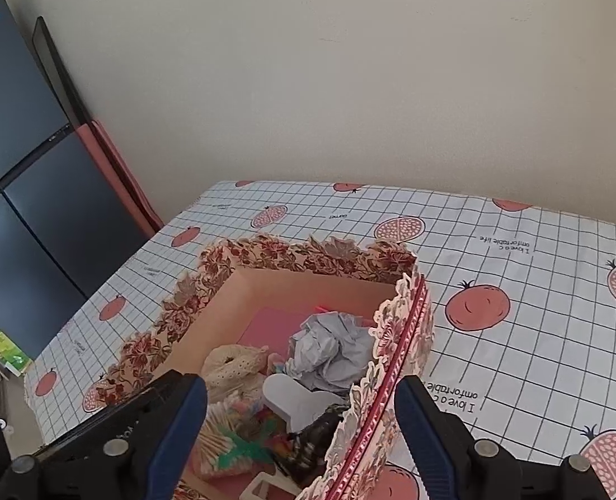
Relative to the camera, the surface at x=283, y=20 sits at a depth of 52.5 centimeters.
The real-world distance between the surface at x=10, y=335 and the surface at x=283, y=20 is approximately 157.4 centimeters.
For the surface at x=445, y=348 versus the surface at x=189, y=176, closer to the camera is the surface at x=445, y=348.
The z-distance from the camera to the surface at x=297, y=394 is 26.0 centimeters.
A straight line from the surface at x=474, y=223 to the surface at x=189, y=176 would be 98.3 centimeters long.
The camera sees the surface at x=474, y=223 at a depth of 42.8 centimeters.
